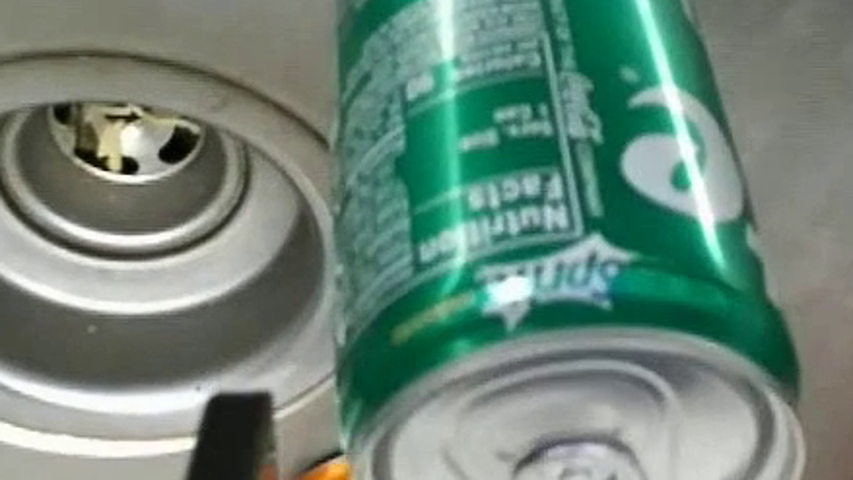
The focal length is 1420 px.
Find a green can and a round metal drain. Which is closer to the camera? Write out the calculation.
Green can: at (572, 368), depth: about 15.9 cm
Round metal drain: at (70, 232), depth: about 33.3 cm
Comparison: 15.9 < 33.3
Closer: green can
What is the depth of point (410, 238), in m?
0.171
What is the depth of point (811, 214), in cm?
28.3
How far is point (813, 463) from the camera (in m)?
0.313
